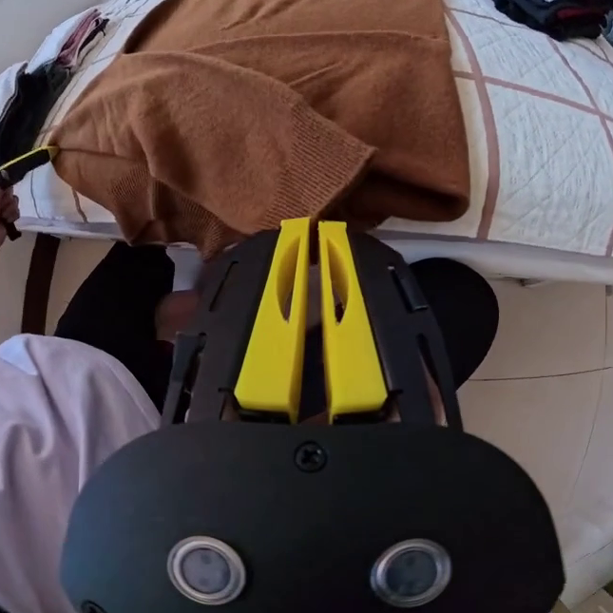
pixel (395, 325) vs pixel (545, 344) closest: Pixel (395, 325).
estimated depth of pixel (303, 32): 18cm.
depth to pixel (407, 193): 19cm.
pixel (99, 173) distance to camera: 26cm.
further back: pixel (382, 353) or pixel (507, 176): Pixel (507, 176).
